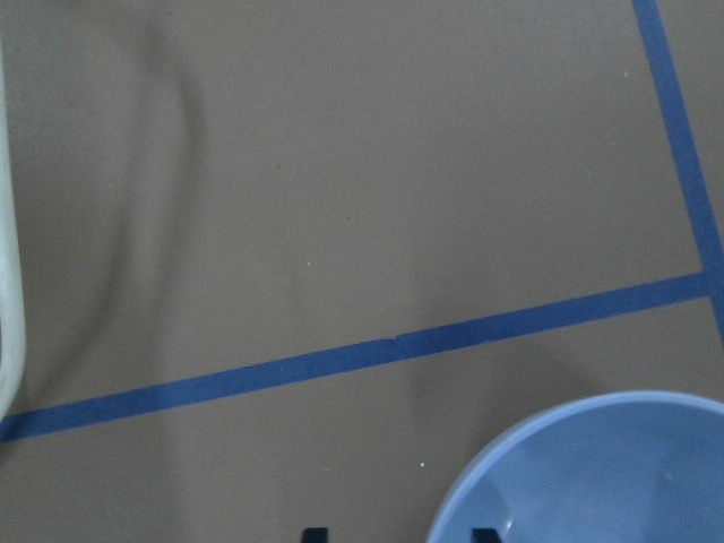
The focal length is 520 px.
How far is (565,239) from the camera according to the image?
0.696 feet

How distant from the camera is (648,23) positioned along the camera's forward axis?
22.1 centimetres

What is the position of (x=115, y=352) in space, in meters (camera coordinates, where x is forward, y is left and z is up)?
(0.209, 0.098, -0.031)

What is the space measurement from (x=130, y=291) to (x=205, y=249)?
3.4 centimetres

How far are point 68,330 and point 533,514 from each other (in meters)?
0.195

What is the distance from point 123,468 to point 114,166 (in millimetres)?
121

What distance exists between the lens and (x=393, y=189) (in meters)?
0.214

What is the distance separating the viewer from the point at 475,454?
8.05 inches

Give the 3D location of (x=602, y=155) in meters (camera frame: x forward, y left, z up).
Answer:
(0.215, -0.099, 0.049)

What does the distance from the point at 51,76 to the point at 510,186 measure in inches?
7.74

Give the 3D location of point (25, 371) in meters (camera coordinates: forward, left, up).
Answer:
(0.208, 0.134, -0.039)

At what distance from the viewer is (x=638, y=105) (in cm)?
21.7

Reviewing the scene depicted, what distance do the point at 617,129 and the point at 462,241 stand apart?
3.14 inches

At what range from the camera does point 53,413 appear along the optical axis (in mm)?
207

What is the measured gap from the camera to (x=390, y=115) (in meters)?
0.217

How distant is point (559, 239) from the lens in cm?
21.2

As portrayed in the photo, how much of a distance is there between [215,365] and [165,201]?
0.229 ft

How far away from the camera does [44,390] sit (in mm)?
208
